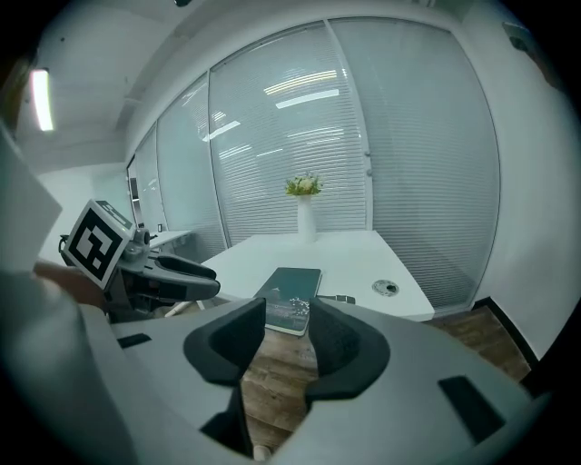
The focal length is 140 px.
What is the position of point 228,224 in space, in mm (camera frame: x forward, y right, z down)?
(1049, -501, -41)

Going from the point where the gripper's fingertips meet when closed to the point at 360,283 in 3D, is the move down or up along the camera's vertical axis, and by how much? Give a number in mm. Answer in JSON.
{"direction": "down", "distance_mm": 84}

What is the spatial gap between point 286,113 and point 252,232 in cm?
82.5

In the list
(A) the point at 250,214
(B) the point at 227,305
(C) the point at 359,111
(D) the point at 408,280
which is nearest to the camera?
(B) the point at 227,305

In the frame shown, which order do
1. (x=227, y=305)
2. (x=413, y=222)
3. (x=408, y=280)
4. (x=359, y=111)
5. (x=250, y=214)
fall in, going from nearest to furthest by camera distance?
(x=227, y=305) < (x=408, y=280) < (x=359, y=111) < (x=413, y=222) < (x=250, y=214)

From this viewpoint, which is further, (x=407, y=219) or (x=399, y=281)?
(x=407, y=219)

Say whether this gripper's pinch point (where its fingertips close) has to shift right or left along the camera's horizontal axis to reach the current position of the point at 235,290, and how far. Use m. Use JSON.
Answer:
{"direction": "left", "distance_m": 0.147}

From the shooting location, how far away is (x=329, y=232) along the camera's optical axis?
79.1 centimetres

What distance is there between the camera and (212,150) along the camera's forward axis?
2.975 feet

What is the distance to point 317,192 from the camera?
59.6 centimetres

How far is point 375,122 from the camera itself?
0.551 metres

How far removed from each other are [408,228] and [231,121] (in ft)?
4.427

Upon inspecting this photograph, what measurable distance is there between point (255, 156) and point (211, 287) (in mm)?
870

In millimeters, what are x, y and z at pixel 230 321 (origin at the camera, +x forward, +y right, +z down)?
(64, -33, 51)

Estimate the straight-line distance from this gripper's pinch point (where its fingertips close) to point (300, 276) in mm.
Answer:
274

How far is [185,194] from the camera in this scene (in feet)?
3.749

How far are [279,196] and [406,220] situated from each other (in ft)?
2.500

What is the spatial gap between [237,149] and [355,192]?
822 millimetres

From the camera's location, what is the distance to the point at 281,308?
0.853 feet

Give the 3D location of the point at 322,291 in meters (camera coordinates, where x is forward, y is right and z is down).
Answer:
(0.310, 0.078, 0.150)

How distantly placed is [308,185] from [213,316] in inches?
22.75

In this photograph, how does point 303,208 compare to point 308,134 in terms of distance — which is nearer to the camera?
point 303,208

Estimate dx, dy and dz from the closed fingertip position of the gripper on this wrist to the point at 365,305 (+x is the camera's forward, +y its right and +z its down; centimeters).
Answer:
(13.6, 16.3, 10.4)

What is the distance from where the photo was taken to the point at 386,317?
0.196 ft

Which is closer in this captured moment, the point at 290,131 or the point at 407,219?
the point at 407,219

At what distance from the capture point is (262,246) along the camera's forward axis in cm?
68.9

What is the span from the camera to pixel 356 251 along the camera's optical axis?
1.630 ft
